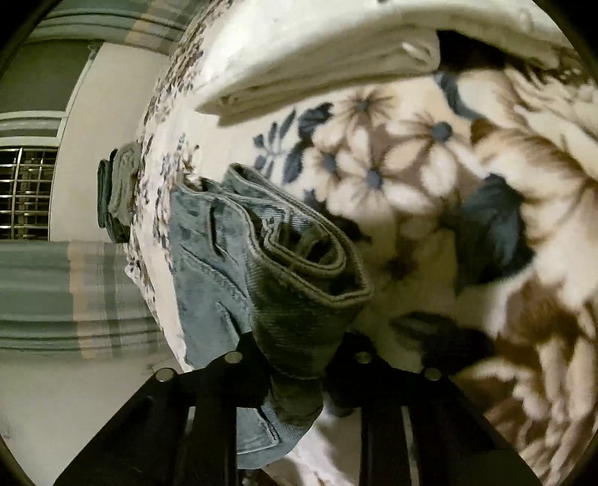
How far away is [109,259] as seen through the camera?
1.073m

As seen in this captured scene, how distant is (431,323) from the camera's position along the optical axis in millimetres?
91

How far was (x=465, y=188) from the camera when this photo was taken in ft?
0.259

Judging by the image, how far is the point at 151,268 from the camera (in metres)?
0.485

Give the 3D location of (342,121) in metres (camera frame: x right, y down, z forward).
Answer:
(0.027, -0.080, 0.121)

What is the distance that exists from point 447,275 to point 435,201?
0.111ft

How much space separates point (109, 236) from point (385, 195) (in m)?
0.977

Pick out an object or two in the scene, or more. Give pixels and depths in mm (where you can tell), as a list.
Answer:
- striped curtain (55,299)
- window grille (26,190)
- floral blanket (429,157): 89 mm
- light blue denim pants (209,262)

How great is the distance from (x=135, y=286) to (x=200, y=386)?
1.539 meters

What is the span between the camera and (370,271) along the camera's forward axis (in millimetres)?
114

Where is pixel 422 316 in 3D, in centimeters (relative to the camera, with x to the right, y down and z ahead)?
(5.9, 3.0, 9.4)

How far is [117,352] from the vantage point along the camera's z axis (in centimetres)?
111.9

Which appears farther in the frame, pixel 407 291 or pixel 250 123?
pixel 250 123

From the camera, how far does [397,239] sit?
103mm

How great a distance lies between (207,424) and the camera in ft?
0.159

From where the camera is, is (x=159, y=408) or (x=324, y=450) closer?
(x=159, y=408)

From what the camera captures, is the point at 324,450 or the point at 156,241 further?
the point at 156,241

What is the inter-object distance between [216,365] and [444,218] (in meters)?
0.113
